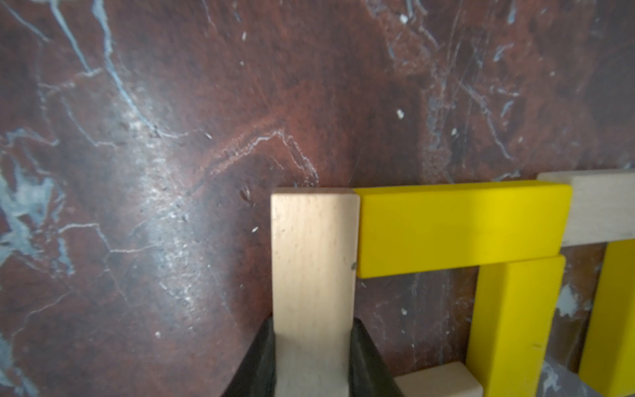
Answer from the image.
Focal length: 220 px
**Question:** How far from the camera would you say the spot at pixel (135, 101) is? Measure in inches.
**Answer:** 2.9 inches.

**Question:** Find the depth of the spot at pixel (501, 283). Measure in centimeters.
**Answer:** 9.7 centimeters.

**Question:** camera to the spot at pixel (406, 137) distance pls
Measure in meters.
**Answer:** 0.090 meters.

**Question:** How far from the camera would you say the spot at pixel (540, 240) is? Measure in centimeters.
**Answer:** 9.3 centimeters.

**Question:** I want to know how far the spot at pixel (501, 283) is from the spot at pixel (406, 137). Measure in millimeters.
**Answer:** 73 millimeters.

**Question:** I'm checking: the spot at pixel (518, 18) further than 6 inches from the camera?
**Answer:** No.

